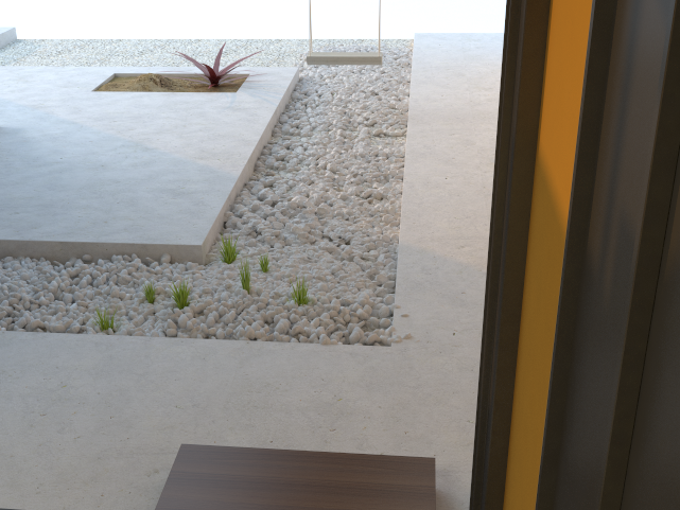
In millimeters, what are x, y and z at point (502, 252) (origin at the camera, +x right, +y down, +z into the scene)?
(285, -3, 1666)

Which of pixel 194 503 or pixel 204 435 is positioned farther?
pixel 204 435

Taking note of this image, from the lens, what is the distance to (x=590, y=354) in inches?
44.0

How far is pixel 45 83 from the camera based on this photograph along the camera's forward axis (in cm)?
668

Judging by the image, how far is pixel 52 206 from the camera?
4412 mm

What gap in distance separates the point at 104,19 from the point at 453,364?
11481mm

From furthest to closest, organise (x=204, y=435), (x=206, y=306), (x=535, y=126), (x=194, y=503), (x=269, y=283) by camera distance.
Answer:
(x=269, y=283), (x=206, y=306), (x=204, y=435), (x=194, y=503), (x=535, y=126)

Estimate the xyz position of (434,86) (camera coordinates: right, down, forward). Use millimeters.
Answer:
(660, -1182, 6688)

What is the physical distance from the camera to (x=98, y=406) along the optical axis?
2930 mm

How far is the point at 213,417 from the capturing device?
288 centimetres

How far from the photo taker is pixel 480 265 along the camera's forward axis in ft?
12.8

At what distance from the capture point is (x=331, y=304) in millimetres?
3563

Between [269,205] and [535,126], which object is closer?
[535,126]

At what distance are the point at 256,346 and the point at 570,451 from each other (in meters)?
2.15

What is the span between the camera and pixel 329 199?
4.70 m

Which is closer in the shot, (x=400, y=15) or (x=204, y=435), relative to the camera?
(x=204, y=435)

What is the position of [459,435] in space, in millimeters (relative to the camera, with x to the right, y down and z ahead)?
(357, 538, 2791)

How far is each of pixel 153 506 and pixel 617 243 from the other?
182 centimetres

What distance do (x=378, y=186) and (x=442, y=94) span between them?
1.81 metres

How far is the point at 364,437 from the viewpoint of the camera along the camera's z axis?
9.12 feet

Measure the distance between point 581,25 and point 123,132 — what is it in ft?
15.3

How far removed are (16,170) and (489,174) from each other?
2490mm

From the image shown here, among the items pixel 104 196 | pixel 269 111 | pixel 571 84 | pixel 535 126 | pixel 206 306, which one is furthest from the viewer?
pixel 269 111
